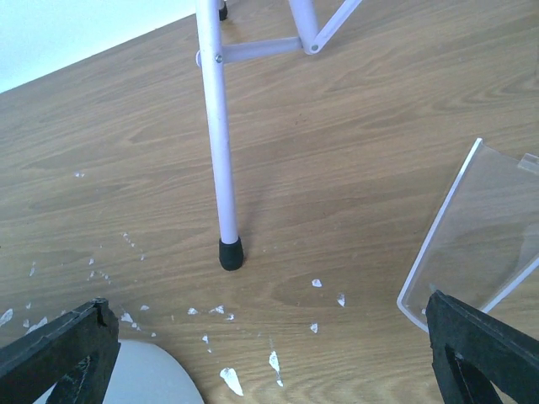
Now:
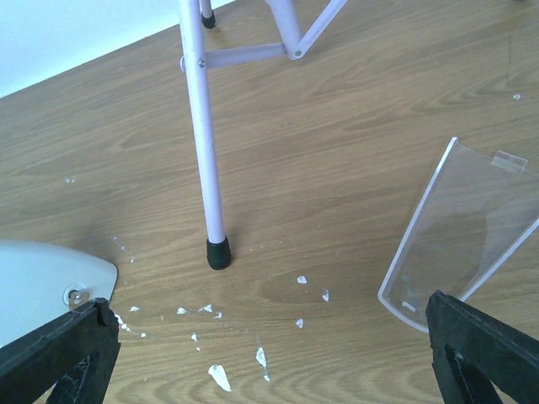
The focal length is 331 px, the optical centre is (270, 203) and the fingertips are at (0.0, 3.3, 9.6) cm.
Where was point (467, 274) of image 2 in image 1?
[491, 282]
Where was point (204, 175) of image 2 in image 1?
[218, 173]
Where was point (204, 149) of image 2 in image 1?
[219, 147]
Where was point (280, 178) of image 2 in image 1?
[294, 176]
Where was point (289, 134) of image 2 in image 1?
[303, 131]
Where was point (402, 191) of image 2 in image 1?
[423, 194]
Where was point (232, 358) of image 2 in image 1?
[245, 362]
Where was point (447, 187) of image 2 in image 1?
[471, 190]
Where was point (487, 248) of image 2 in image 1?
[512, 256]
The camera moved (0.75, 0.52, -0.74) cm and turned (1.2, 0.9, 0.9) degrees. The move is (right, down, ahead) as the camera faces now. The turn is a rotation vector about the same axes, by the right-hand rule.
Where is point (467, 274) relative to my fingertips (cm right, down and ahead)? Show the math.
In image 1: (491, 282)
Lens distortion: small
With the camera's turn undone = (491, 282) rotated by (-1.2, -0.9, -0.9) degrees = (486, 285)
Shift in x = 486 - 467 = 19 px
Pixels from centre = 486 - 270 = 216 px
Depth = (focal length * move right - pixels from centre * move ahead) / shift = (331 * 0.75 - 216 * (-0.74)) / 19 = (248.25 - (-159.84)) / 19 = 408.09 / 19 = 21.5 cm
Right of the camera = (x - centre x) * depth / focal length = (467 - 270) * 21.5 / 331 = 12.8 cm
Down from the camera = (y - centre y) * depth / focal length = (274 - 203) * 21.5 / 331 = 4.6 cm
Offset = (right, down, depth) - fingertips = (12.8, 4.6, 21.5) - (0.0, 3.3, 9.6) = (12.8, 1.3, 11.9) cm
Would closing now pinch that exact spot? no
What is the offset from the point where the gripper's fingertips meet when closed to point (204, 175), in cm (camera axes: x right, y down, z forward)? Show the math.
In image 1: (218, 173)
Lens distortion: small
With the camera's turn undone = (218, 173) rotated by (-1.2, -0.9, -0.9) degrees = (212, 181)
Shift in x = 212 - 204 = 8 px, too small to triangulate
Depth by eye: about 23.5 cm
Right of the camera = (x - centre x) * depth / focal length = (204 - 270) * 23.5 / 331 = -4.7 cm
Down from the camera = (y - centre y) * depth / focal length = (175 - 203) * 23.5 / 331 = -2.0 cm
Offset = (right, down, depth) - fingertips = (-4.7, -2.0, 23.5) - (0.0, 3.3, 9.6) = (-4.7, -5.3, 13.9) cm
Would closing now pinch that exact spot? no
